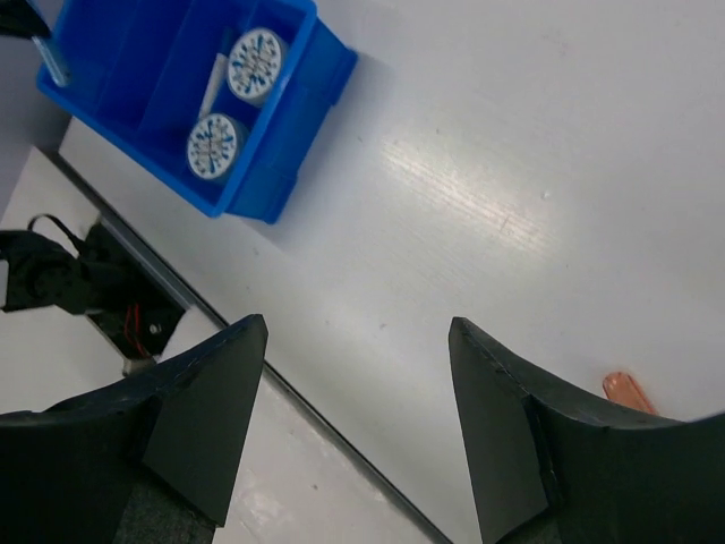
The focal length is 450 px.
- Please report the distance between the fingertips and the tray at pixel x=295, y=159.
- Estimated at 319 mm.
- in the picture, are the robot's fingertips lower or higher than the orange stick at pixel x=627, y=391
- The robot's fingertips are higher in the picture.
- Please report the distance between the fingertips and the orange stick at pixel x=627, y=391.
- Estimated at 255 mm.
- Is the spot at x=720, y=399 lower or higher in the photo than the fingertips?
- In the photo, the spot at x=720, y=399 appears lower than the fingertips.
